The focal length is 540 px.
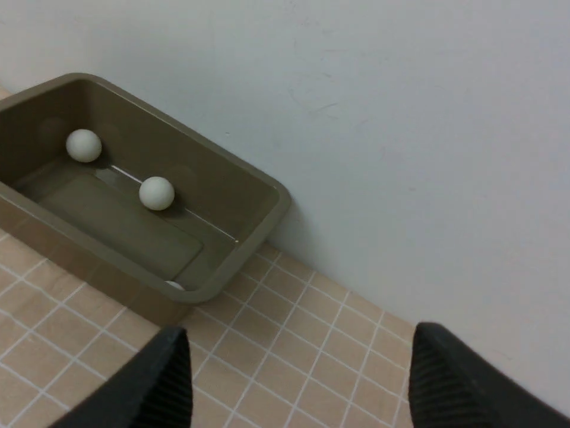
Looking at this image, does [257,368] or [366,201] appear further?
[366,201]

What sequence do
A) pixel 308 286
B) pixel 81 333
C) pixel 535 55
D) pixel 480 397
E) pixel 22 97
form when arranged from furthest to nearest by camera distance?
pixel 308 286, pixel 22 97, pixel 81 333, pixel 535 55, pixel 480 397

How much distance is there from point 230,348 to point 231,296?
0.070 meters

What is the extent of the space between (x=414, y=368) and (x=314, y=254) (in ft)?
1.853

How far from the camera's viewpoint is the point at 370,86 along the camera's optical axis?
536 mm

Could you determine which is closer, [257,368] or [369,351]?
[257,368]

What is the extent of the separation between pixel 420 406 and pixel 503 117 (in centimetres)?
44.7

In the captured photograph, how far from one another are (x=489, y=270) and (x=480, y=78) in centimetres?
21.5

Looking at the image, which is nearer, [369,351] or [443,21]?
[443,21]

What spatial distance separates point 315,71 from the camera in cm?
55.0

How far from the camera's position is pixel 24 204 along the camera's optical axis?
0.472 metres

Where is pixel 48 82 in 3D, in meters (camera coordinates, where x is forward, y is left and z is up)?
(0.614, 0.267, 0.148)

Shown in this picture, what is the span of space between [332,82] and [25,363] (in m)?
0.387

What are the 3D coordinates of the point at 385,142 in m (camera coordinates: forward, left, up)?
(0.562, -0.104, 0.074)

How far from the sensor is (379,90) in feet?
1.755

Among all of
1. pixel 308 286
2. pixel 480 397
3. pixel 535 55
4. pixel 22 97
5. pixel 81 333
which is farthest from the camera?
pixel 308 286

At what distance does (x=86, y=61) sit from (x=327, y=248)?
1.217 ft

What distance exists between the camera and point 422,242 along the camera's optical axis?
607mm

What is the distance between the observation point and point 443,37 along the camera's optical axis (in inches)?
19.12

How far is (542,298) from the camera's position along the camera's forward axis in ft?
1.917

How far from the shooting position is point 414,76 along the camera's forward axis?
51.4 cm

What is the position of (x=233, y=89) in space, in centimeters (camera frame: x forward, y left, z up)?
(60.0, 5.8, 13.8)

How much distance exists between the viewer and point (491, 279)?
1.957ft
